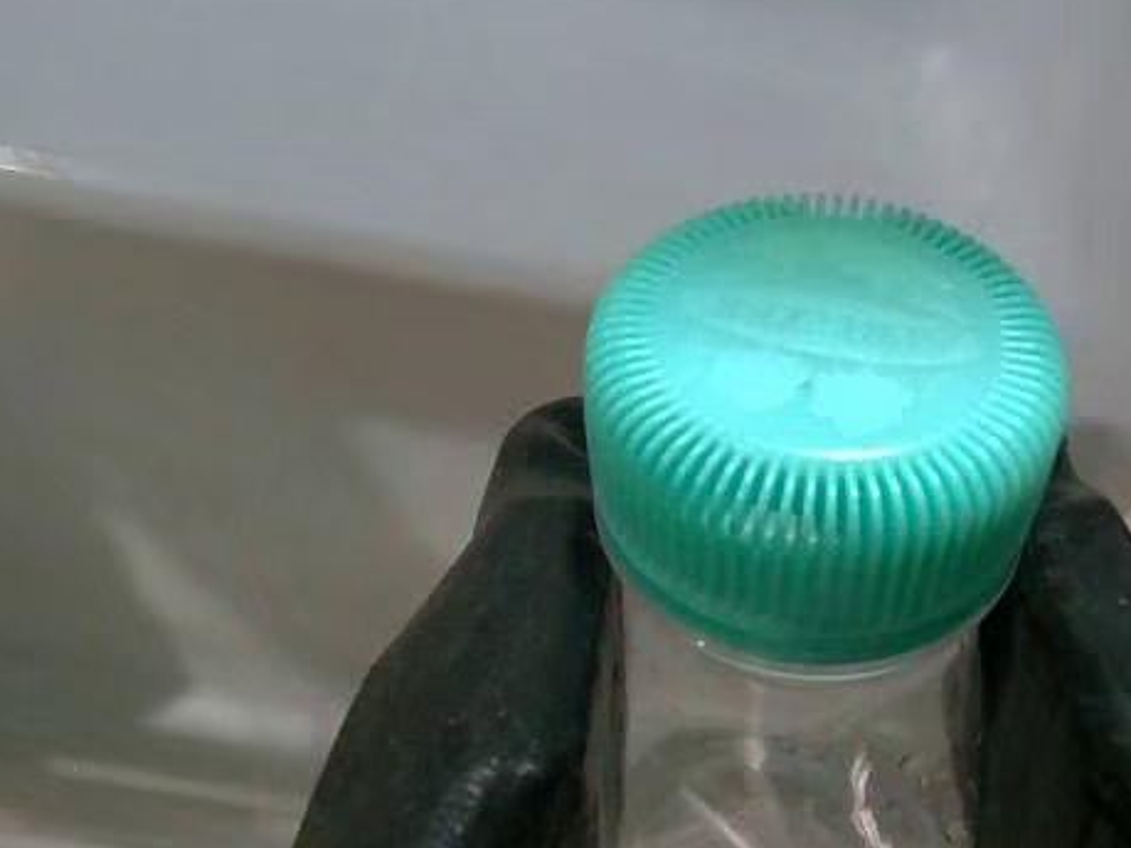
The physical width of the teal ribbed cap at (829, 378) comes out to 3.2 centimeters.
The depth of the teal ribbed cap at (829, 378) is 6.5 centimeters.
